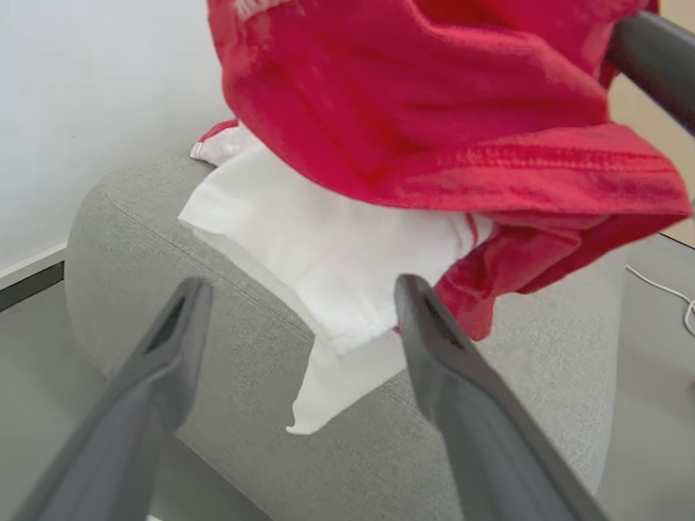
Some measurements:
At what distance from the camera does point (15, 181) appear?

58.2 cm

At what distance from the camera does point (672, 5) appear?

125.9 cm

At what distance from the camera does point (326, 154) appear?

12.0 cm

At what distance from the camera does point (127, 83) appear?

67.0 cm

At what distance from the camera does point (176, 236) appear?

41.4 cm

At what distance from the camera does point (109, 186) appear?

45.4 cm

